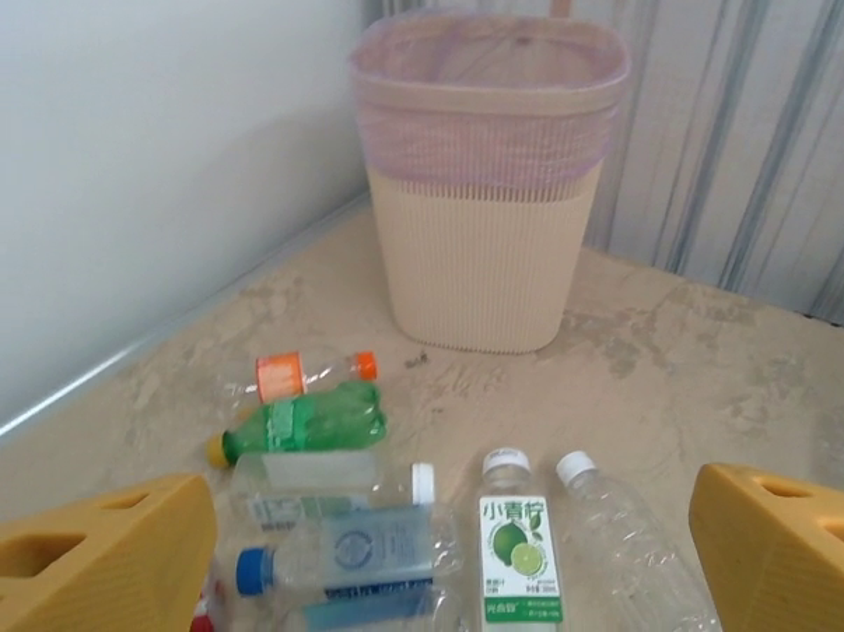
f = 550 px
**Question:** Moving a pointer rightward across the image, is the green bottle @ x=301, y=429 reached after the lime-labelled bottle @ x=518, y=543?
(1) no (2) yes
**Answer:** 1

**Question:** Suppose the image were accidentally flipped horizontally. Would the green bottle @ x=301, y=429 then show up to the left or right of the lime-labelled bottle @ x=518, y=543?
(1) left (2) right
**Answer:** 2

